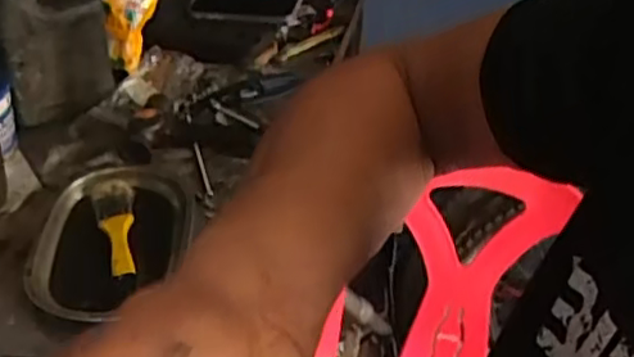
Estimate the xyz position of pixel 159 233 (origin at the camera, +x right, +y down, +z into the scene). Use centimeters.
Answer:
(-16.7, 5.8, 82.4)

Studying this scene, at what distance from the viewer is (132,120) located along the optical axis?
0.92m

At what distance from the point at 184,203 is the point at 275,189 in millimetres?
547

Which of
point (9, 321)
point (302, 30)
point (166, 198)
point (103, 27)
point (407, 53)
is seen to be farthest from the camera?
point (302, 30)

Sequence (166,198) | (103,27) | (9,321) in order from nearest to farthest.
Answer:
(9,321), (166,198), (103,27)

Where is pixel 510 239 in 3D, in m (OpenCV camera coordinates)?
(0.261, 0.082, 1.062)

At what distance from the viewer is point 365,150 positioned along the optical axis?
35.9 cm

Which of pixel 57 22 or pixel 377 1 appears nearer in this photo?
pixel 57 22

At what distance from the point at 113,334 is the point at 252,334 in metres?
0.05

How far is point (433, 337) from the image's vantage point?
1.16 m

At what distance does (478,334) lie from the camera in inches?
44.18

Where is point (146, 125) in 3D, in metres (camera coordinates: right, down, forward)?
(-0.203, -0.064, 0.921)

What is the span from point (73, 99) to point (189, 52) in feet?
0.58

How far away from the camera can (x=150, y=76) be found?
3.337 ft

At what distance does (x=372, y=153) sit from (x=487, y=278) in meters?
0.77

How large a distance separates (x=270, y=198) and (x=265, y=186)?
0.01m

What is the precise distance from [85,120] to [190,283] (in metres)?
0.76

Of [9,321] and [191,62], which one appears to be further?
[191,62]

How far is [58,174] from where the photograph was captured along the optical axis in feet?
2.91

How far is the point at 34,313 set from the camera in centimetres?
73.7

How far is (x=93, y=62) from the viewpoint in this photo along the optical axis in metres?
0.95

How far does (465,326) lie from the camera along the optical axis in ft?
3.72

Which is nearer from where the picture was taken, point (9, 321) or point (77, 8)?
point (9, 321)
